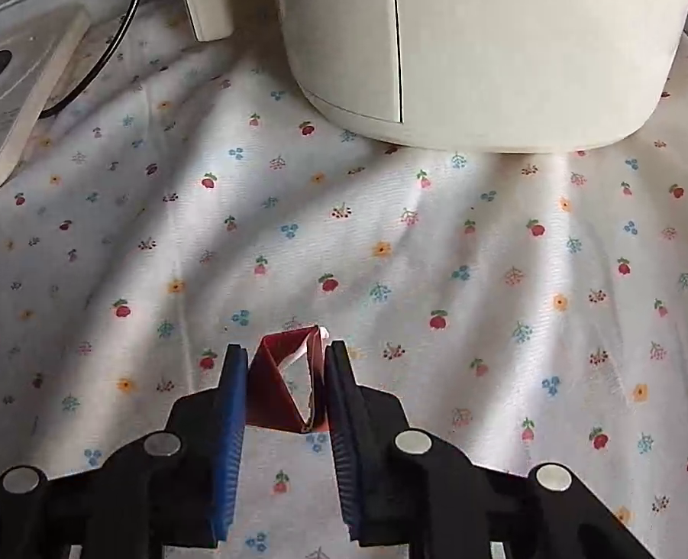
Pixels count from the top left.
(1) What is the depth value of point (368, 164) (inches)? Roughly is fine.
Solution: 8 in
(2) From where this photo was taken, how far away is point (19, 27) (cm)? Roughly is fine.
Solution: 31 cm
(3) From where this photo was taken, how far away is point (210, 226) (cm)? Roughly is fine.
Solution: 21 cm
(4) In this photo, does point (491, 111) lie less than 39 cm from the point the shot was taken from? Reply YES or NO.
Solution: YES
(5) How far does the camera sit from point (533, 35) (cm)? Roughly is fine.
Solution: 15 cm
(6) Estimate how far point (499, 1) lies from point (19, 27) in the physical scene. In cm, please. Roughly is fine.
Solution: 42 cm
